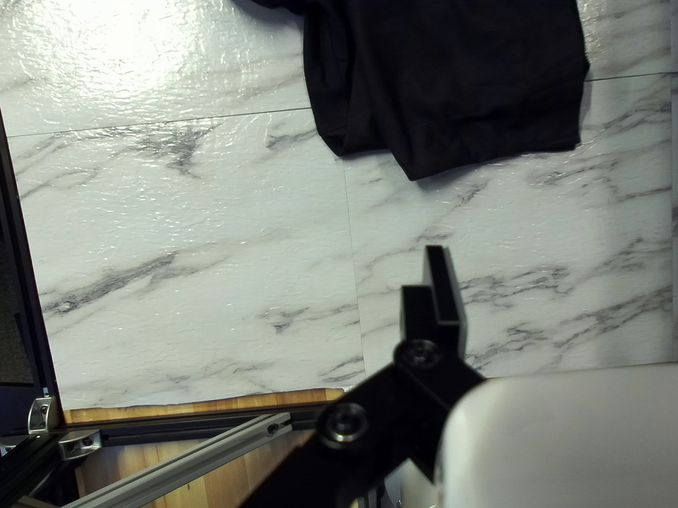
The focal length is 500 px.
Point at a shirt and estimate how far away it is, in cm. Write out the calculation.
Position in the image: (466, 84)
Edge pixels: (307, 90), (583, 90)
Span in pixels = 583 − 307 = 276 px
Real span ≈ 24.8 cm
Depth = focal length × real span / span in pixels = 500 × 24.8 / 276 = 44.9 cm
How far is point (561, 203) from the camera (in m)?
0.470
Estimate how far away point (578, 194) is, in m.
0.469
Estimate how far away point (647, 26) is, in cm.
44.5
